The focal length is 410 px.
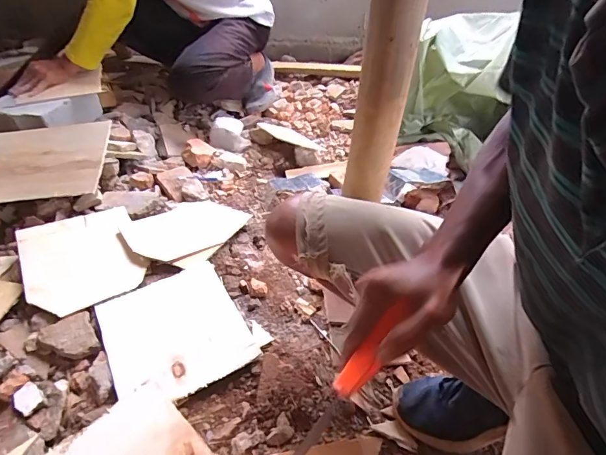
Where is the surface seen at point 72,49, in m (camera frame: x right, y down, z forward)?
(-0.626, -0.484, 1.065)

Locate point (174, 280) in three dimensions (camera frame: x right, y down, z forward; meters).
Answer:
(-0.237, 0.097, 0.738)

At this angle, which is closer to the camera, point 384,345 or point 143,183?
point 384,345

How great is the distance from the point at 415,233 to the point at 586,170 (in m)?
0.288

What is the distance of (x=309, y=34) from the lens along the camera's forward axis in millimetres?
1788

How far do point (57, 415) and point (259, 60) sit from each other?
120.5cm

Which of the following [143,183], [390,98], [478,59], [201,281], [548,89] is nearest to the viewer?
[548,89]

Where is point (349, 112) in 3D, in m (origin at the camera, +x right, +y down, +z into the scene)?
(0.160, -0.406, 1.476)

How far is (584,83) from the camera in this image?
0.564 ft

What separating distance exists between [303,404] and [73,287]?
0.451 meters

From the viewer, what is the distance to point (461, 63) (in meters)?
1.149

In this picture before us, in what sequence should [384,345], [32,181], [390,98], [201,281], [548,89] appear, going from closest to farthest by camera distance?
[548,89] → [384,345] → [390,98] → [201,281] → [32,181]

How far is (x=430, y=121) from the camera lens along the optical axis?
4.422 ft

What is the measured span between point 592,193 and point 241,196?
884mm

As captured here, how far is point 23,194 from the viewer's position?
2.842 feet

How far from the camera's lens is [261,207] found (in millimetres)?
1035

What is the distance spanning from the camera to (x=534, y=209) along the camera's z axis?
30.4 cm

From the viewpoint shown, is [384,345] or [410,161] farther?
[410,161]

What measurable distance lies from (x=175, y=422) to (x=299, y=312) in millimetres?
345

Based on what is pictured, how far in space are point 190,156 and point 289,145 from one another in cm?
32.7

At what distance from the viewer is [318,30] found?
179.6 cm

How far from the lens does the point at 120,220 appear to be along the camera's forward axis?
2.787 feet

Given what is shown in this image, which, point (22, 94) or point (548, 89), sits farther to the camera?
point (22, 94)
